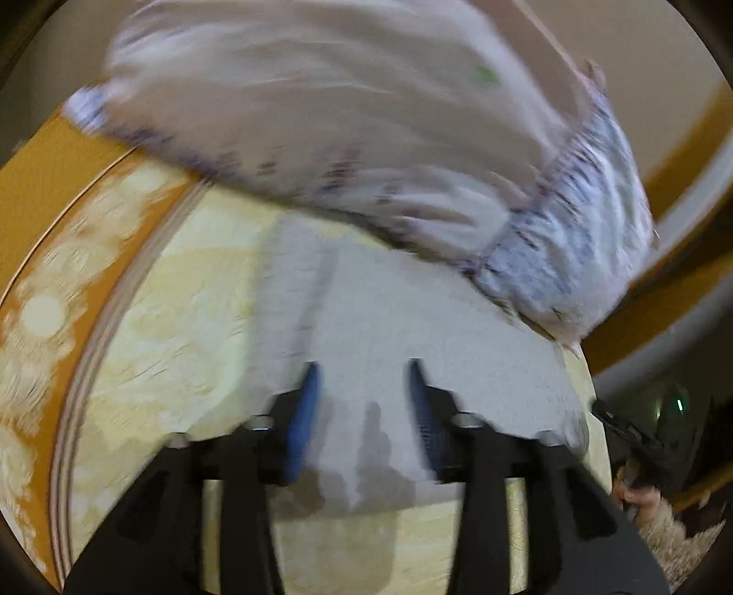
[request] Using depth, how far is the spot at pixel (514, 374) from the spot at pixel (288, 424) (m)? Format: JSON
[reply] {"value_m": 0.309}
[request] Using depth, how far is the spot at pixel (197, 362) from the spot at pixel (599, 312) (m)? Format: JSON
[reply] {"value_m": 0.592}
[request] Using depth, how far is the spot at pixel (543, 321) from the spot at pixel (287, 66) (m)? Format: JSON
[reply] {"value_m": 0.470}
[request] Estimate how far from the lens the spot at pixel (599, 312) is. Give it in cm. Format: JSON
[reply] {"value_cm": 39.2}
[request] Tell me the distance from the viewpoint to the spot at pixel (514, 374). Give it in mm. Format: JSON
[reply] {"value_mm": 301}
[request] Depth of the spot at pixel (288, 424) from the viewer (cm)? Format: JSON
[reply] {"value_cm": 7.6}
